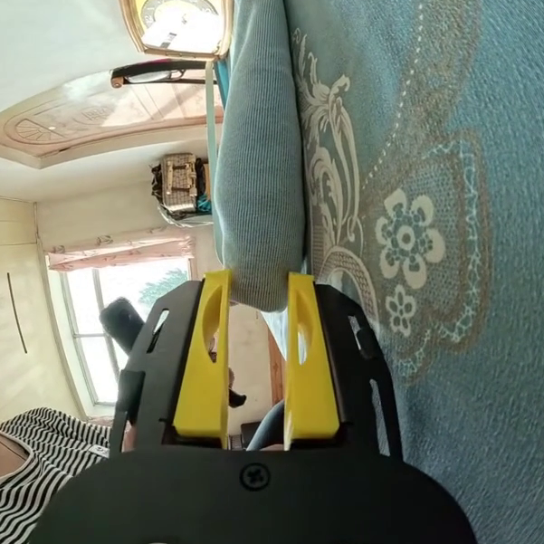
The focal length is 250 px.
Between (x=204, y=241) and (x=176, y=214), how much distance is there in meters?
0.663

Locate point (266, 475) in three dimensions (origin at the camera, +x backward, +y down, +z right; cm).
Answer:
(-4.4, 4.4, 0.0)

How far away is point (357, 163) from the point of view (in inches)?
4.72

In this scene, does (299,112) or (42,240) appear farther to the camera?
(42,240)

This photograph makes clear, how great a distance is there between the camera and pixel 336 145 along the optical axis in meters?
0.140

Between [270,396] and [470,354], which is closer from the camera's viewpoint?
[470,354]

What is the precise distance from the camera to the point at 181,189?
2.056m

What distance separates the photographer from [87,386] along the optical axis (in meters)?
3.130

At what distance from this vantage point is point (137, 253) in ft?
9.175

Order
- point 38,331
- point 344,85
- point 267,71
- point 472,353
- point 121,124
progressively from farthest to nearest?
point 38,331, point 121,124, point 267,71, point 344,85, point 472,353

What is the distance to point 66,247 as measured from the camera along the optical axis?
101.28 inches

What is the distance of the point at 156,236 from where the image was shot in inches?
109.22

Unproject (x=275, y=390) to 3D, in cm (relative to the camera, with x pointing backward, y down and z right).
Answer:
(-336.3, 166.6, 7.2)

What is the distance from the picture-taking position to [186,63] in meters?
0.853

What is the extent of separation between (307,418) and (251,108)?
197 mm

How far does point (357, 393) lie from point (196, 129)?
7.071 feet

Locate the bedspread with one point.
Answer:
(525, 202)

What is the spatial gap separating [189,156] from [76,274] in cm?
242.4

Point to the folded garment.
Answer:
(258, 184)
